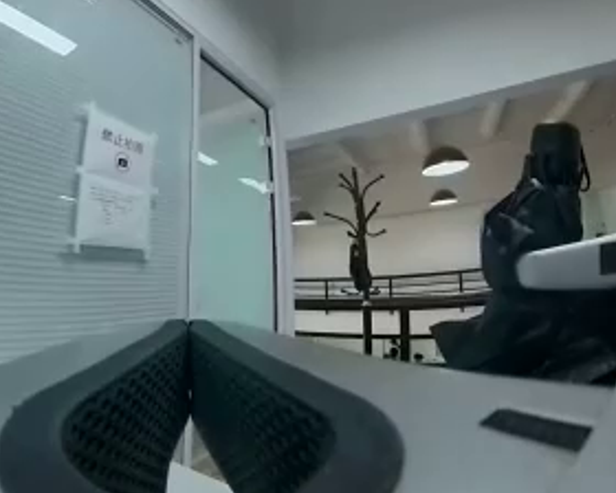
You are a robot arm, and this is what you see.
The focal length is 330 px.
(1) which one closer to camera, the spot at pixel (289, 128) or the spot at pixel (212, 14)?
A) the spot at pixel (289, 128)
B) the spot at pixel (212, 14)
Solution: B)
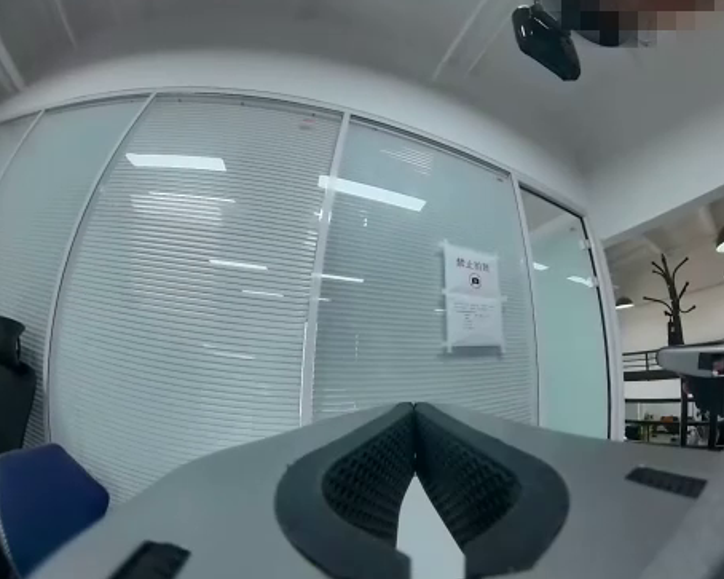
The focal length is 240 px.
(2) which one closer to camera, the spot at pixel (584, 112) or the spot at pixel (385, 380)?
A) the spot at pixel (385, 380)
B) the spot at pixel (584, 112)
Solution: A)
